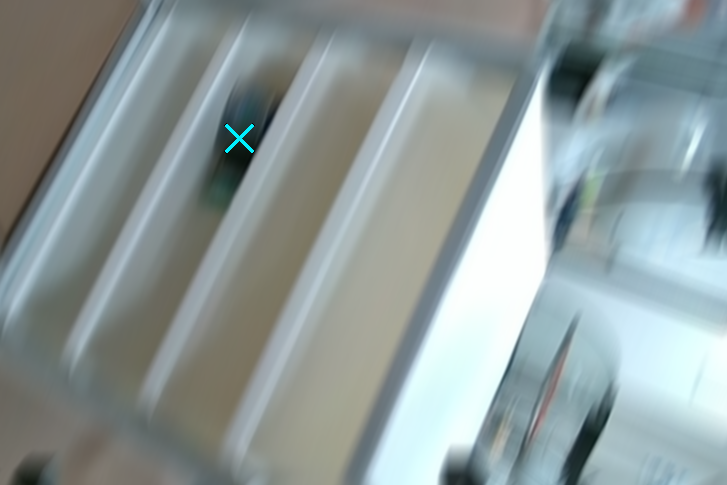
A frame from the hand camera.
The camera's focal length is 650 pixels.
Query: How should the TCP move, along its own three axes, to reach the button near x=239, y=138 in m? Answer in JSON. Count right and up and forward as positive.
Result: {"right_m": -0.028, "up_m": 0.100, "forward_m": 0.300}
